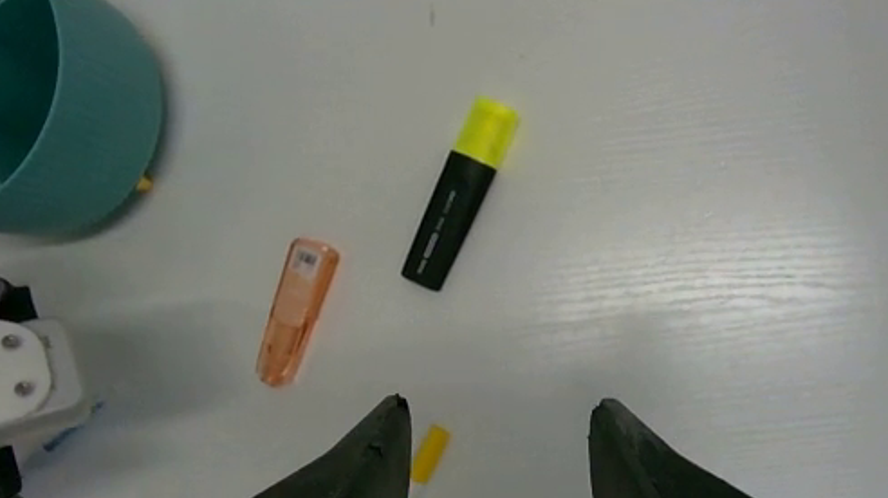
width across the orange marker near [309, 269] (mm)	25
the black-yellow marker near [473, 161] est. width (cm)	2.6
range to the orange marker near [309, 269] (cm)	39.0
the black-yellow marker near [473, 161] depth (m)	0.373
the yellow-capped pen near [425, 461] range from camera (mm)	385
